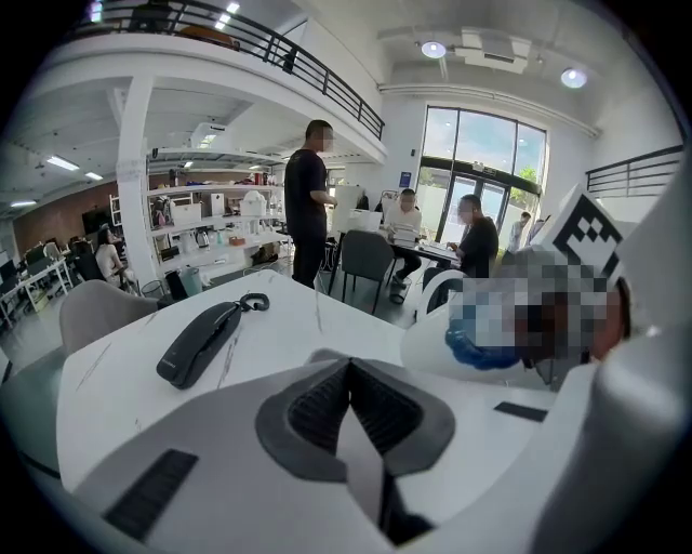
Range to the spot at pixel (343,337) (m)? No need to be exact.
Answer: 0.32 metres
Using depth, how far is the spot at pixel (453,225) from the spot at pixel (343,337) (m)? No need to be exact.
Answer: 4.98 metres
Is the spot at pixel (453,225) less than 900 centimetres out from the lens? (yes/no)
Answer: yes
